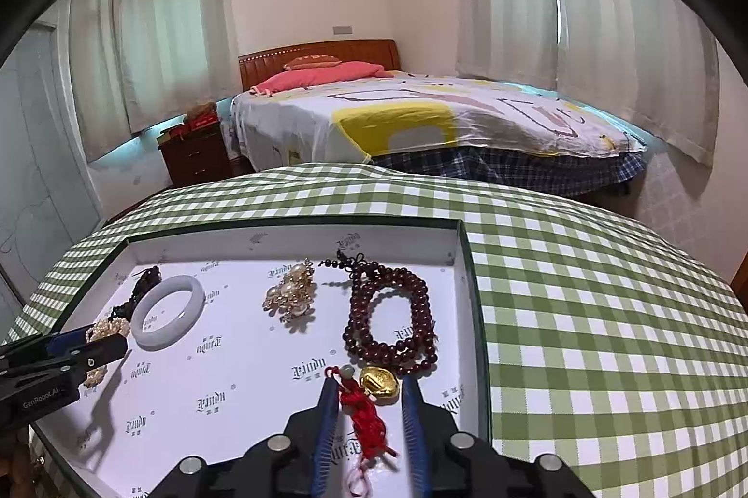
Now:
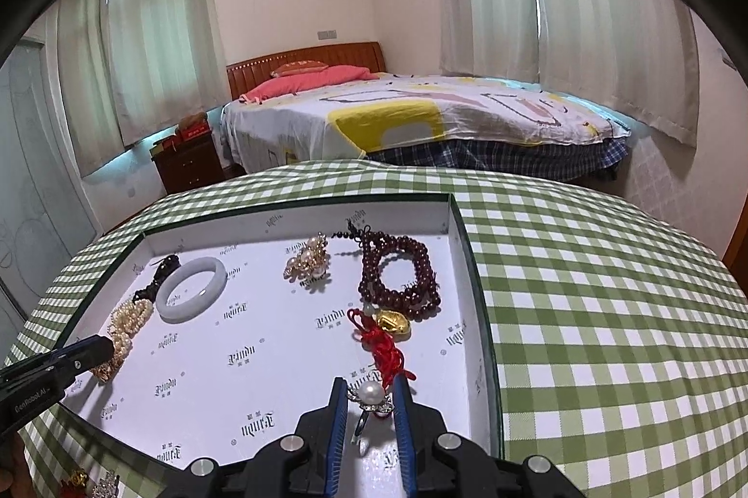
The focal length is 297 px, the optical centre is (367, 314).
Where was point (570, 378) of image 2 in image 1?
[574, 456]
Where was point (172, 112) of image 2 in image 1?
[181, 101]
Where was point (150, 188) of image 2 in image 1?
[155, 177]
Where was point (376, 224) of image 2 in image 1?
[371, 251]
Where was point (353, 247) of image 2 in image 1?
[343, 277]
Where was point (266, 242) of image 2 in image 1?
[250, 261]
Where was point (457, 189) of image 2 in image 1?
[468, 209]
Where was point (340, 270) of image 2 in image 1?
[326, 306]
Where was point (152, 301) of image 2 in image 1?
[128, 321]
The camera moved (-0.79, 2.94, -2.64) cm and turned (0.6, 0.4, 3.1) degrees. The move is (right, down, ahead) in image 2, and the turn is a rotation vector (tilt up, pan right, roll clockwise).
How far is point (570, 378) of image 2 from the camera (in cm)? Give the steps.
Same point in image 1: (574, 456)
Lens distortion: too large to triangulate
Depth by eye ≈ 13.3 cm
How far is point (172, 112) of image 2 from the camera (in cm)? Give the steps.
Same point in image 1: (181, 101)
Lens distortion: too large to triangulate
Depth by eye ≈ 144.8 cm
